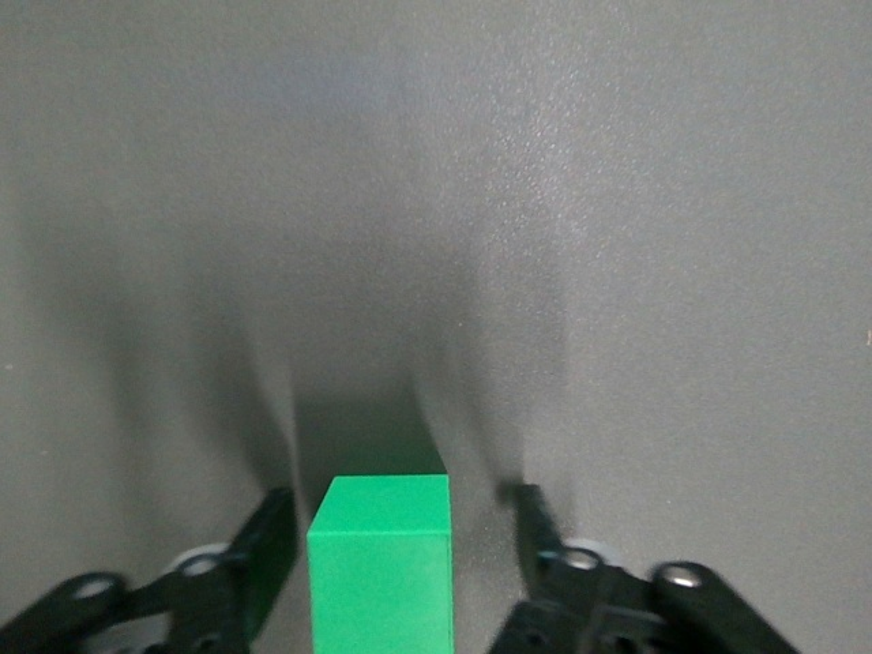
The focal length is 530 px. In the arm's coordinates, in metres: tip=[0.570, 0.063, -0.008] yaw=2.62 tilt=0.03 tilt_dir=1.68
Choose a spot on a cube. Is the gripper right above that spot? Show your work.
Cube: at (383, 572)
Spot straight below the gripper: (407, 532)
Offset right in the picture: about -0.004 m
Offset up in the picture: about 0.011 m, ignoring height (the point only appears below the landing spot because of the viewpoint)
Picture right, in the arm's axes = (cos(yaw), sin(yaw)) = (cos(2.62), sin(2.62)) = (-0.867, 0.498)
Picture up, in the arm's axes = (-sin(yaw), cos(yaw)) = (-0.498, -0.867)
Move = offset right * picture right + offset up * picture up = -0.004 * (-0.867, 0.498) + 0.011 * (-0.498, -0.867) = (-0.002, -0.012) m
Goal = tip + move = (0.570, 0.063) + (-0.002, -0.012) = (0.568, 0.051) m
Distance to move = sqrt((-0.002)^2 + (-0.012)^2) = 0.012 m
Lined up (within 0.02 m)? 0.012 < 0.02, so yes
